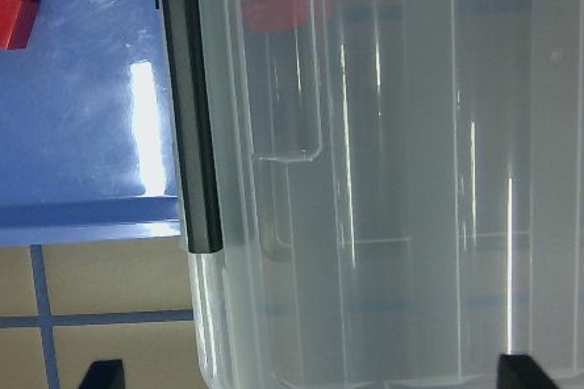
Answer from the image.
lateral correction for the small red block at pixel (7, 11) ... Left: 19 cm.
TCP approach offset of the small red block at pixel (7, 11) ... 29 cm.
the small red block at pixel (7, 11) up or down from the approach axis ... Up.
